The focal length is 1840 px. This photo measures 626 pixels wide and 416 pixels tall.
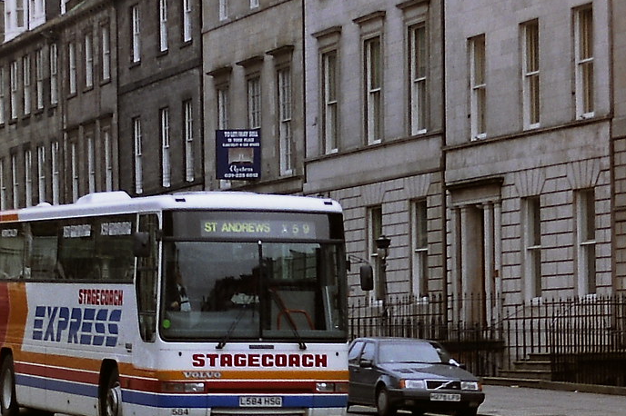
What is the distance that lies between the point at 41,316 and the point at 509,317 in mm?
19101

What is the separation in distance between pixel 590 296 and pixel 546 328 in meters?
1.29

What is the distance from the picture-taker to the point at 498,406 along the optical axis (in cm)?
3244

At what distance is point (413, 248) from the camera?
4768 cm

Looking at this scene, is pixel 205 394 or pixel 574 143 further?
pixel 574 143

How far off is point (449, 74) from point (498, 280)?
5387 millimetres

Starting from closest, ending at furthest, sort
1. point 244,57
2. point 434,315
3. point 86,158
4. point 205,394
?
1. point 205,394
2. point 434,315
3. point 244,57
4. point 86,158

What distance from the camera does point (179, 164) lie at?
61.5 m

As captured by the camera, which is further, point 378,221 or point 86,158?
point 86,158

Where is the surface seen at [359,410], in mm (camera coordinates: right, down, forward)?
(827, 3571, 32392)

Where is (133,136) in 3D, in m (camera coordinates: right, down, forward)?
(-6.41, -2.55, 65.58)

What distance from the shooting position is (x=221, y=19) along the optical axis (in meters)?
58.6

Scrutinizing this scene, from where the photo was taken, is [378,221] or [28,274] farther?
[378,221]

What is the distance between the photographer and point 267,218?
72.0 feet

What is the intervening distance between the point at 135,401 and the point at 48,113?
5412cm

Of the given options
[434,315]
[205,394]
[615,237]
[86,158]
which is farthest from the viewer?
[86,158]

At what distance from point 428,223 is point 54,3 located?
1339 inches

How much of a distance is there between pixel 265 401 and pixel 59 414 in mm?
9274

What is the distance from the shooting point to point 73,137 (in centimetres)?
7190

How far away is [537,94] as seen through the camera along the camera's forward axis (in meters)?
42.5

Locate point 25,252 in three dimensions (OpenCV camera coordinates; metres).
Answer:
(-4.15, 0.64, 26.44)

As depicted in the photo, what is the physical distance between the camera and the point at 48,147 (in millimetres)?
74741

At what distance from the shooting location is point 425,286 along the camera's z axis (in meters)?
47.1
